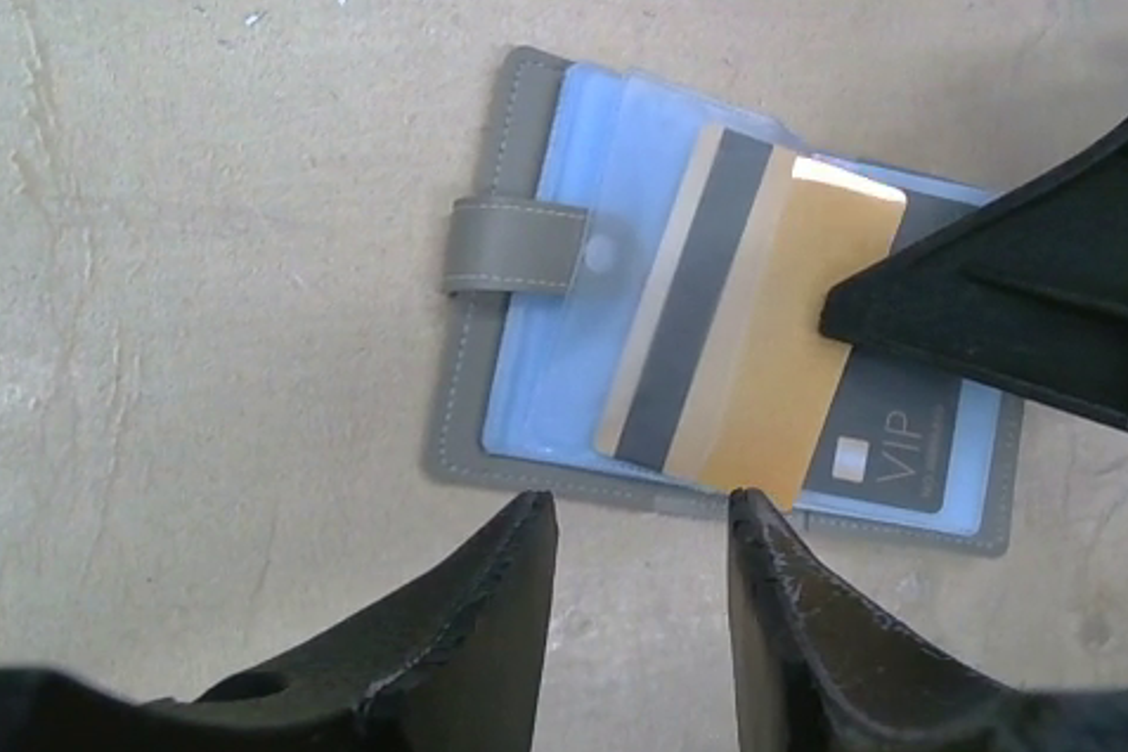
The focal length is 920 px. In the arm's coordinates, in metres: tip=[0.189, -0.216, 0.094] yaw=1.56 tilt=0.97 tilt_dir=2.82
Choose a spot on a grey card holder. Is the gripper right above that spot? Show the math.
Grey card holder: pixel (514, 242)
Spot straight below the gripper: (518, 481)
Offset right in the picture ≈ -0.004 m
Offset up in the picture ≈ 0.057 m
Picture right, in the arm's axes = (cos(yaw), sin(yaw)) = (cos(1.56), sin(1.56)) = (0.011, 1.000)
Picture up, in the arm's axes = (-sin(yaw), cos(yaw)) = (-1.000, 0.011)
Move = offset right * picture right + offset up * picture up = -0.004 * (0.011, 1.000) + 0.057 * (-1.000, 0.011) = (-0.057, -0.003) m
Goal = tip + move = (0.189, -0.216) + (-0.057, -0.003) = (0.132, -0.219) m
Distance to move = sqrt((-0.057)^2 + (-0.003)^2) = 0.057 m
Lined up (within 0.02 m)? 0.057 >= 0.02, so no
